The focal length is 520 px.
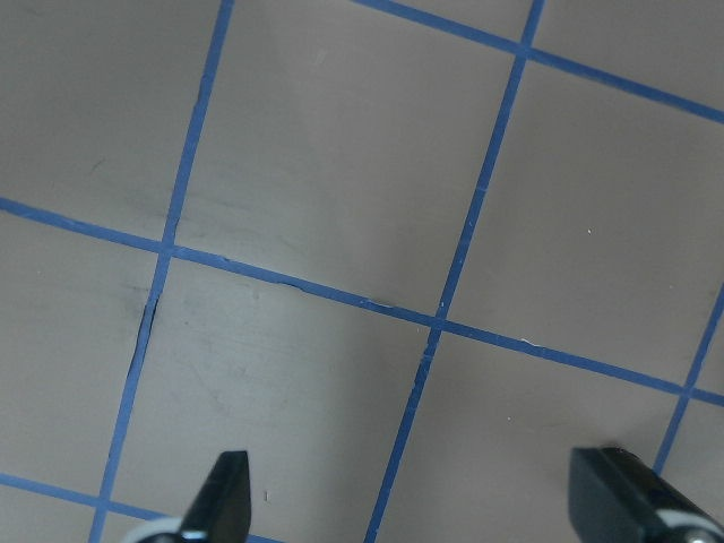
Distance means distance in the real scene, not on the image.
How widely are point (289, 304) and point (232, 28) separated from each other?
23.0cm

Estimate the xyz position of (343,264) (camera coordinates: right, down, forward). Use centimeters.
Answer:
(-2.0, -0.5, 44.9)

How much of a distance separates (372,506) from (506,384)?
0.166 meters

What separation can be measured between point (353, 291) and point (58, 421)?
28.2cm

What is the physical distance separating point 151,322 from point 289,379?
0.419ft

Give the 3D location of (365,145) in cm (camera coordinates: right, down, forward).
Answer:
(-0.1, -10.5, 43.7)

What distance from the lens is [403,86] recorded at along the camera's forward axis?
0.432 m

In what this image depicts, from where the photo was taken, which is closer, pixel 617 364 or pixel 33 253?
pixel 33 253

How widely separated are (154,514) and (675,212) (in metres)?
0.536

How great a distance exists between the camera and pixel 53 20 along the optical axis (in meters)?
0.412

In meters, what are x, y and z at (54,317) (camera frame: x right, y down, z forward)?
(-0.265, 0.040, 0.443)

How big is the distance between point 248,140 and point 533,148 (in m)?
0.239

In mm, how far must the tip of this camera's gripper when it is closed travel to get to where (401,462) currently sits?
336

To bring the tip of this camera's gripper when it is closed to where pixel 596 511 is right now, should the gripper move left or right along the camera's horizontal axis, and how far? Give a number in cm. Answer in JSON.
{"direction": "right", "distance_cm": 4.4}

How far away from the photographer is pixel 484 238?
45.2 cm

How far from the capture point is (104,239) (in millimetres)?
437

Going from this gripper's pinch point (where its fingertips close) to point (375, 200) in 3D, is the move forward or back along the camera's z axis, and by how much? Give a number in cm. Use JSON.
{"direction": "forward", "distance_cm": 28.3}

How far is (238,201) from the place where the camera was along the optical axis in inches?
17.24

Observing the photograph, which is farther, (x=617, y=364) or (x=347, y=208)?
(x=617, y=364)

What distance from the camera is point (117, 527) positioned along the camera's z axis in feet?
1.547

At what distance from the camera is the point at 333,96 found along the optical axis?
0.430 meters

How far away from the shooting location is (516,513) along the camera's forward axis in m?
0.488

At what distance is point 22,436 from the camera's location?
456 millimetres

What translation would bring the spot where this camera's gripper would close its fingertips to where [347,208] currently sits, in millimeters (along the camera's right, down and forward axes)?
(-28, -111, 283)
